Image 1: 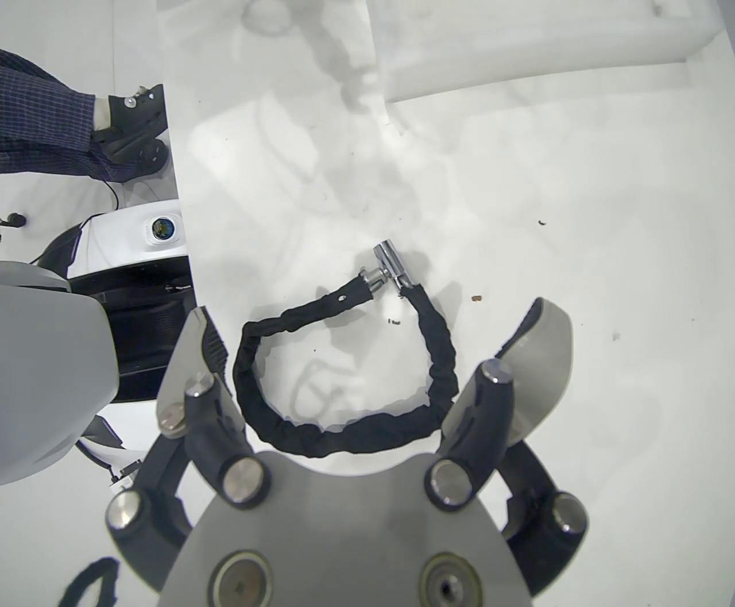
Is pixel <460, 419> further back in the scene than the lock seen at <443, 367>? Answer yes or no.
No.
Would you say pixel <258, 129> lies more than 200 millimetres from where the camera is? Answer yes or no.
Yes.
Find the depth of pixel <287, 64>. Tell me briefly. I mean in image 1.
Pixel <287, 64> is at a depth of 268 millimetres.
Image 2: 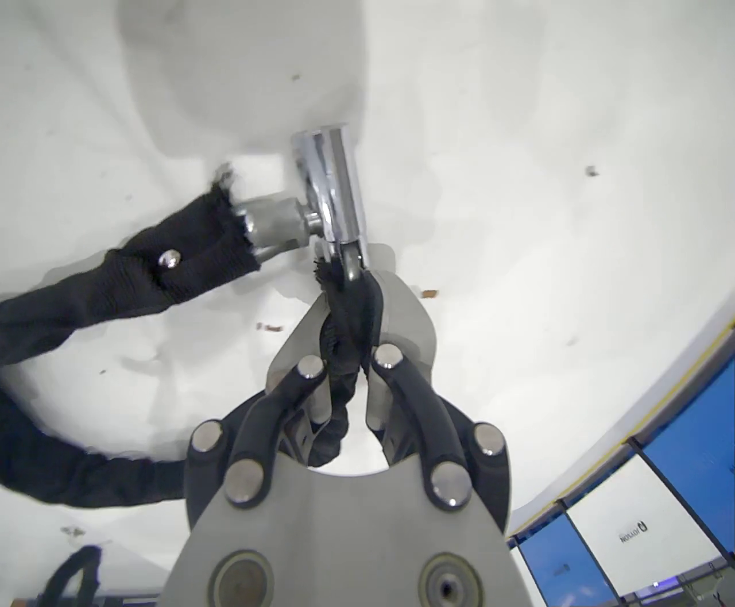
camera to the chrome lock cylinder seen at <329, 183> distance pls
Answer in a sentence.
The camera's distance to the chrome lock cylinder seen at <329, 183> comes out to 82 millimetres.
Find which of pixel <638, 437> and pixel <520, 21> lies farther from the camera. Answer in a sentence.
Looking at pixel <638, 437> and pixel <520, 21>, the one further back is pixel <638, 437>.
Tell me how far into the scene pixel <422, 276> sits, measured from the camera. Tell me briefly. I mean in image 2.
The camera sees pixel <422, 276> at a depth of 134 millimetres.
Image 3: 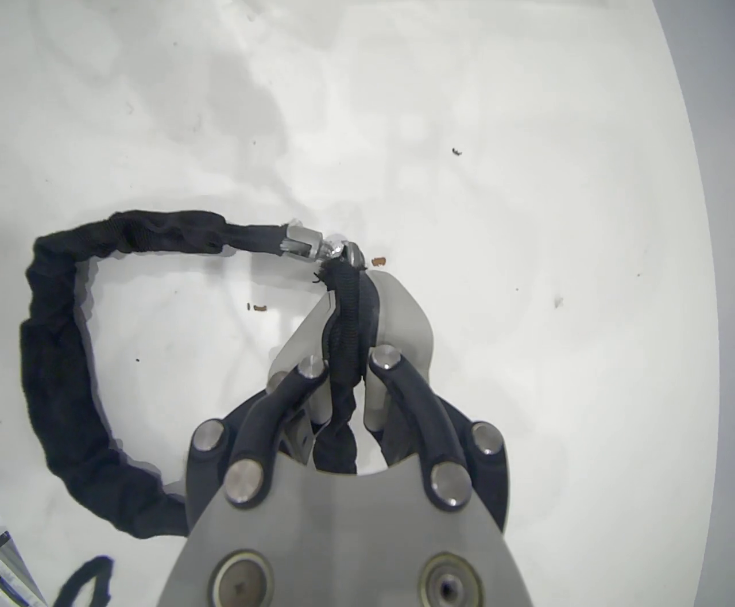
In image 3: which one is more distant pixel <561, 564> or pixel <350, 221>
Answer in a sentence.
Comparing pixel <350, 221> and pixel <561, 564>, the more distant object is pixel <561, 564>.
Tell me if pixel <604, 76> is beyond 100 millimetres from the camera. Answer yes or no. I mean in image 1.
Yes.
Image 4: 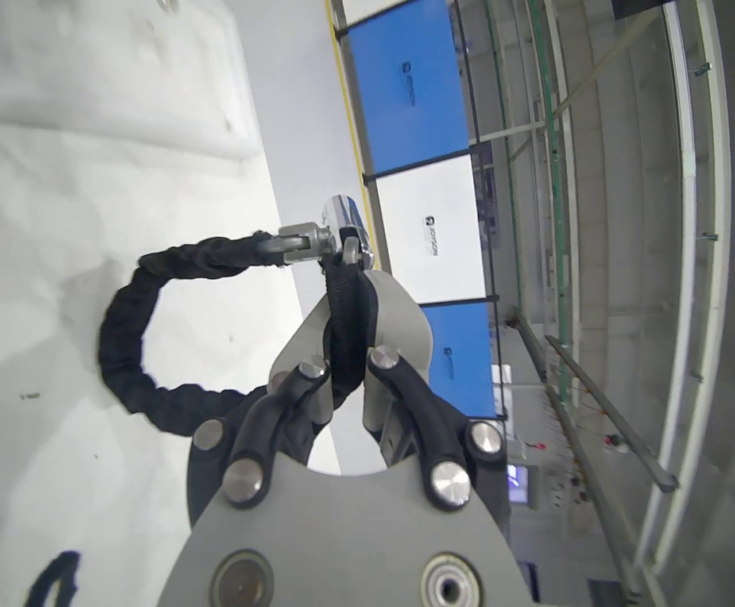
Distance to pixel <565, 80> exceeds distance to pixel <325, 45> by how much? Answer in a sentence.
Pixel <565, 80> sits deeper in the scene than pixel <325, 45>, by 1183 millimetres.
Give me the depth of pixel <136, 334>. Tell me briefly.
Measured from the camera, pixel <136, 334> is 246 millimetres away.
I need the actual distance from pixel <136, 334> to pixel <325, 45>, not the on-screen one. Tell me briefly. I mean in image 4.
Between pixel <136, 334> and pixel <325, 45>, the distance is 2999 millimetres.
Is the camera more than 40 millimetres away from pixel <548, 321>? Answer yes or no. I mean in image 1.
Yes.
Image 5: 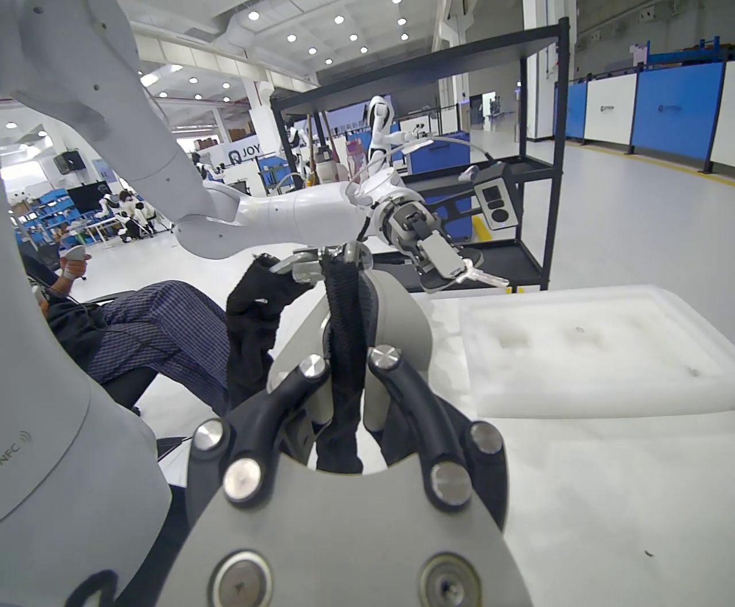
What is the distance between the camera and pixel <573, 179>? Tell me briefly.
The distance between the lens and pixel <573, 179> is 2991 millimetres.
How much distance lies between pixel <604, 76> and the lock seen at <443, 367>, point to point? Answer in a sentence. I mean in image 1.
Between pixel <604, 76> and the lock seen at <443, 367>, the distance is 315 millimetres.
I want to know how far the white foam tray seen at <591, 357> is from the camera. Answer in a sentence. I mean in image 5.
The camera is separated from the white foam tray seen at <591, 357> by 328 millimetres.
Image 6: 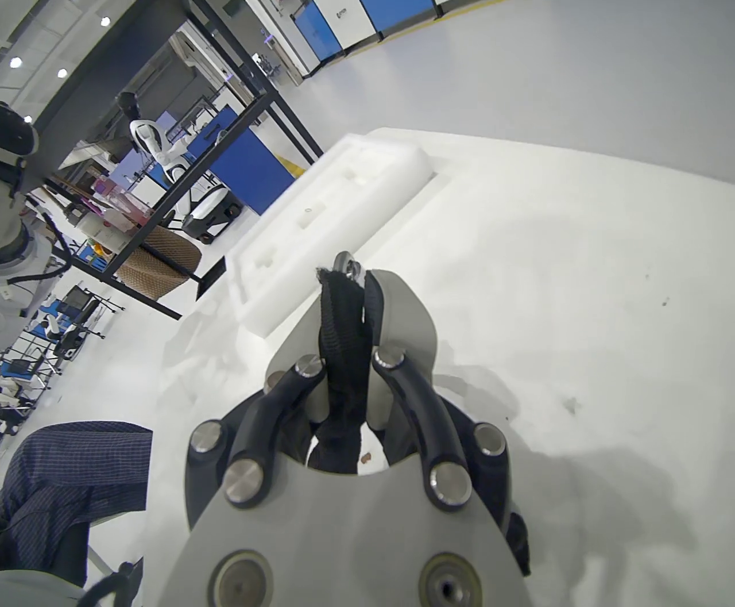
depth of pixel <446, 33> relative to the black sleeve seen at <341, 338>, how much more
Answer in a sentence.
The front-to-back separation from the black sleeve seen at <341, 338> back to pixel <446, 33> is 2427 millimetres.
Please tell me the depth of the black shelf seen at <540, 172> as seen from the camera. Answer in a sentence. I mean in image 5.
The black shelf seen at <540, 172> appears at a camera distance of 738 millimetres.
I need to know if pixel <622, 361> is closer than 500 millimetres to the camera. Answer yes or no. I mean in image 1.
Yes.
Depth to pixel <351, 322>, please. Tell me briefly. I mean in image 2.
The distance from the camera to pixel <351, 322> is 100 millimetres.
